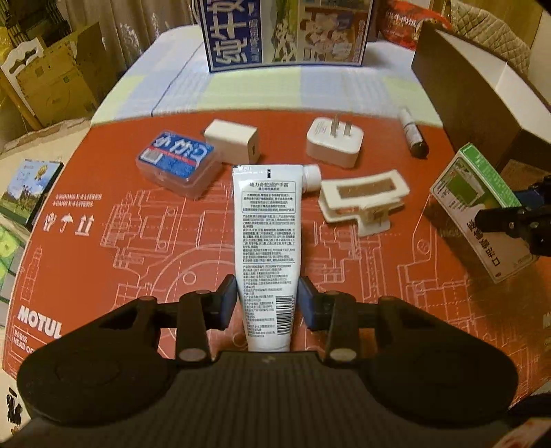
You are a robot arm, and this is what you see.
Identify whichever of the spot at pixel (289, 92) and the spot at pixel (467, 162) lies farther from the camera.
the spot at pixel (289, 92)
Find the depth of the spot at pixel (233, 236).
approx. 9.0 in
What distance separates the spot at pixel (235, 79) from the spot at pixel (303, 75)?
approx. 4.4 in
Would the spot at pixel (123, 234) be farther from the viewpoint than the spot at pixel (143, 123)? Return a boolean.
false
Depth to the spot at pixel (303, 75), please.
approx. 14.7 in
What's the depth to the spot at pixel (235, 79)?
approx. 14.6 in
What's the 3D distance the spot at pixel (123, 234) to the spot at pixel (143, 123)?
approx. 7.4 in
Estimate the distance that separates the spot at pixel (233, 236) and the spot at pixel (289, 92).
approx. 9.5 in
